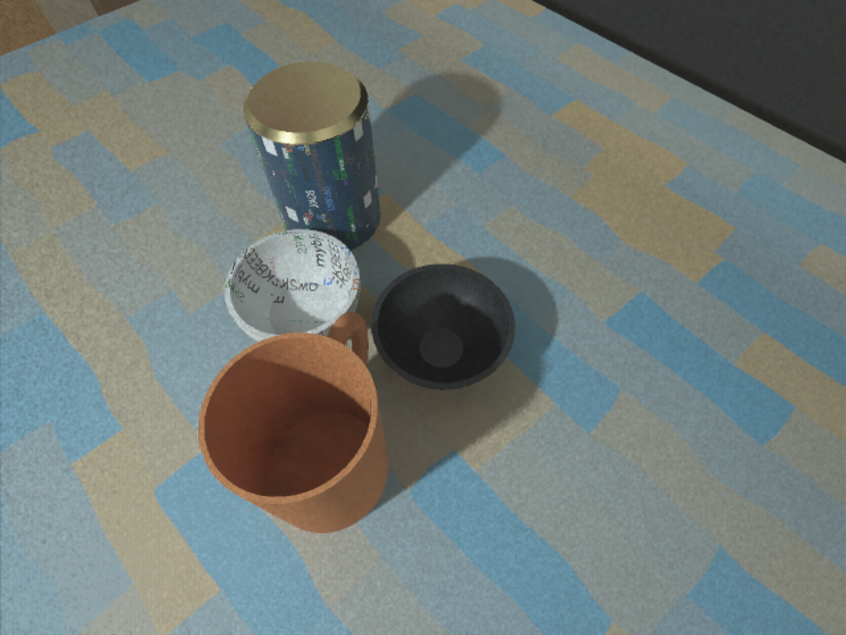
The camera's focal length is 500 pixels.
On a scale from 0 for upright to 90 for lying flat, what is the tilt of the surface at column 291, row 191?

0°.

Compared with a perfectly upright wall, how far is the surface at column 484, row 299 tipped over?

31°.

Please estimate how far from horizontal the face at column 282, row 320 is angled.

0°.

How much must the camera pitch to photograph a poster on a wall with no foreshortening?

60°.

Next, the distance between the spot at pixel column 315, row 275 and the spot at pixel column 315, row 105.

11.3 centimetres.

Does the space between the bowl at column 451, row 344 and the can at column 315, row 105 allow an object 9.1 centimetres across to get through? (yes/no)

No.

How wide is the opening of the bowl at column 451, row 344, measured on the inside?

7.9 centimetres.

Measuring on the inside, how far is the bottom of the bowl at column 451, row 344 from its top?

3.4 centimetres.

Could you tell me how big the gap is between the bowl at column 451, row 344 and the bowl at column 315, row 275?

1.2 centimetres.

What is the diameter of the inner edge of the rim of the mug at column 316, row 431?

6.9 centimetres.

